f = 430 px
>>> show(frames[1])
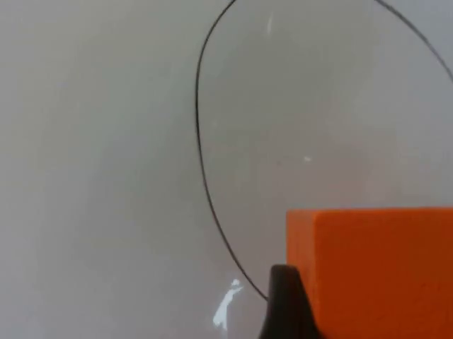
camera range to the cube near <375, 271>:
87 mm
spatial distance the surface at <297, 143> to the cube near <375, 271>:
76 mm
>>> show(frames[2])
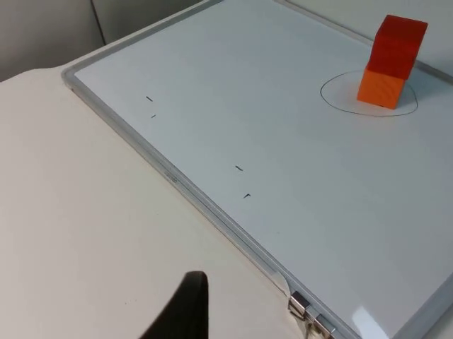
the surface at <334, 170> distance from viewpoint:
505 mm
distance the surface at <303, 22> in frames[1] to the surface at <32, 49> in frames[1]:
98 mm
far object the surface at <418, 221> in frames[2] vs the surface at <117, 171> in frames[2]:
the surface at <117, 171> in frames[2]
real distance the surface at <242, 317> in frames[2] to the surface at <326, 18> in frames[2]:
534 mm
